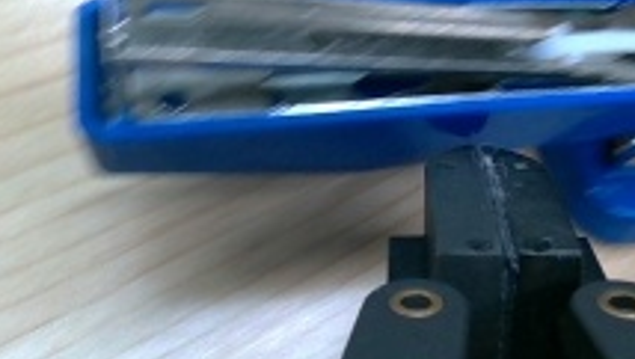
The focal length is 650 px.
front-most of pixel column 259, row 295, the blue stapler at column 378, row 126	the blue stapler at column 378, row 126
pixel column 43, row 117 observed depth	12.9 cm
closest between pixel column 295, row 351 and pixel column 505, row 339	pixel column 505, row 339
